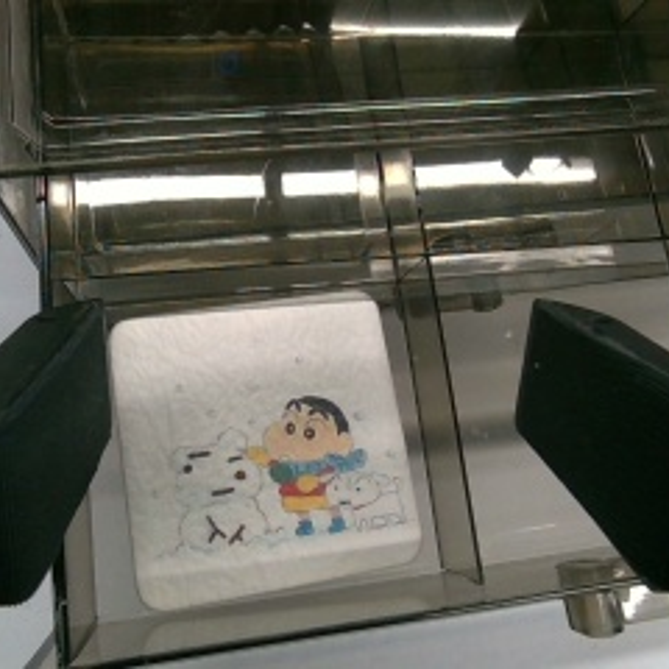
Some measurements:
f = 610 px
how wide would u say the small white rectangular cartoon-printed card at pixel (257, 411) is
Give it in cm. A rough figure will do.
Width-wise, the small white rectangular cartoon-printed card at pixel (257, 411) comes in at 6 centimetres.

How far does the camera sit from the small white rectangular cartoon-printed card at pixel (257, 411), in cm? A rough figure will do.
From the lens, the small white rectangular cartoon-printed card at pixel (257, 411) is about 12 centimetres away.

